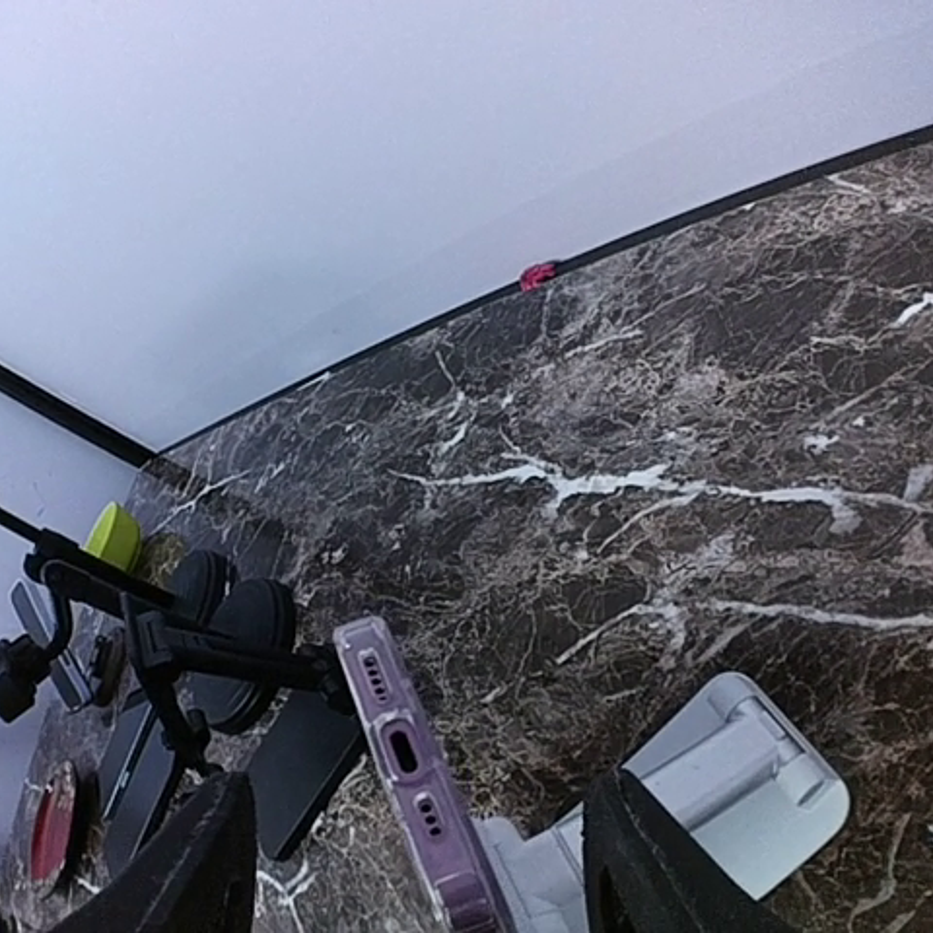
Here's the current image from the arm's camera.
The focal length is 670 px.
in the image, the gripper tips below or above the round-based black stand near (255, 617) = below
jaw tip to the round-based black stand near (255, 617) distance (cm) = 35.2
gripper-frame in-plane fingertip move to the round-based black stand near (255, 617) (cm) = 10.9 left; 18.5 down
